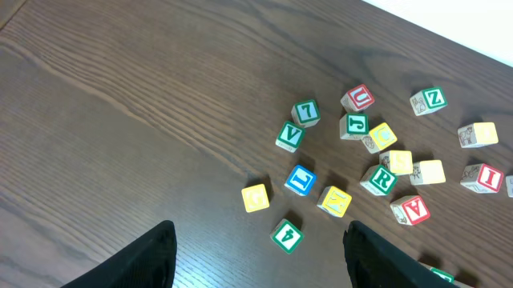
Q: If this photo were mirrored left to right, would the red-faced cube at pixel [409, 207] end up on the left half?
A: yes
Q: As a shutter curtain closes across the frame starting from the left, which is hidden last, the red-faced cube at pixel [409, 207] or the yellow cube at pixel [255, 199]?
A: the red-faced cube
